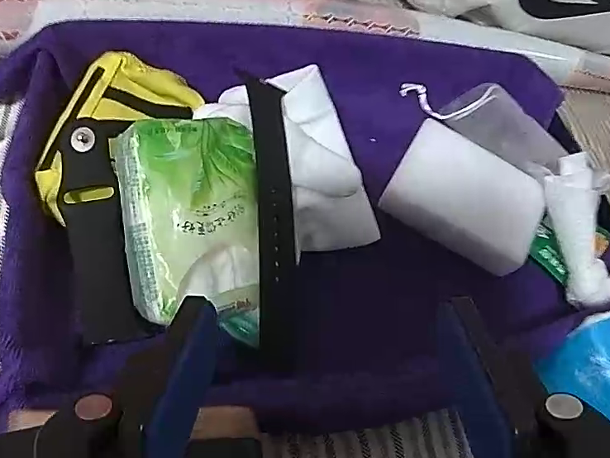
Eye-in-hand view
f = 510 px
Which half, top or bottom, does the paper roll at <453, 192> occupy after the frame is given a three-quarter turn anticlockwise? bottom
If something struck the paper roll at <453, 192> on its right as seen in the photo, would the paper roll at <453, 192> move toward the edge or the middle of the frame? the middle
